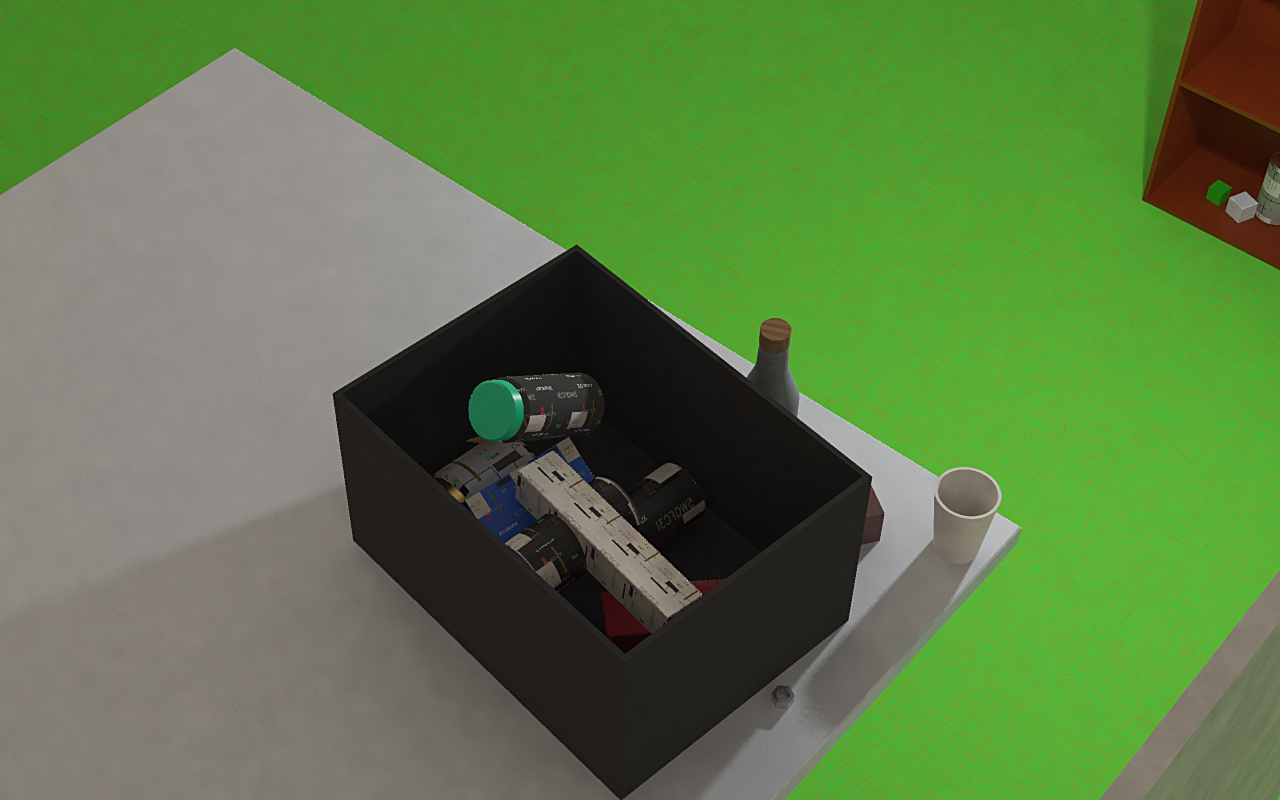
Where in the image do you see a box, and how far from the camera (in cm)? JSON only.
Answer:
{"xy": [607, 542], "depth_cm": 177.7}

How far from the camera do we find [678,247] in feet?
11.383

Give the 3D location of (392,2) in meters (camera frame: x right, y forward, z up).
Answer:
(-0.484, 3.914, 0.778)

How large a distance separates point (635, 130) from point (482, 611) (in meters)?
1.967

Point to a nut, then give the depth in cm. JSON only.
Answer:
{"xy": [785, 692], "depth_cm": 189.1}

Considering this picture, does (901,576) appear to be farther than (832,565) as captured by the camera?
Yes

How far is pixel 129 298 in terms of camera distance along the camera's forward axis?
222.7 centimetres

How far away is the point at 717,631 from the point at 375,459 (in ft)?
1.177

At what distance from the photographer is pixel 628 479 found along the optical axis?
2.064 metres

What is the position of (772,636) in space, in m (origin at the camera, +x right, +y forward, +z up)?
(0.122, 1.842, -0.218)

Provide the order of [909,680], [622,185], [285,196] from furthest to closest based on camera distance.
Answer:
[622,185], [909,680], [285,196]

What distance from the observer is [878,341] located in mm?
3329

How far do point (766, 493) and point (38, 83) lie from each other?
228.5cm

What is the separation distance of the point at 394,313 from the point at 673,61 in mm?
1715

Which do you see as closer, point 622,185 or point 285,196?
point 285,196

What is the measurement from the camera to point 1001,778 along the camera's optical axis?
2774 millimetres

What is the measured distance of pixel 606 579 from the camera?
178.4cm

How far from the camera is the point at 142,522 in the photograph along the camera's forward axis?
2017 millimetres

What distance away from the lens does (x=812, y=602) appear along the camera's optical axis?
1.862 meters
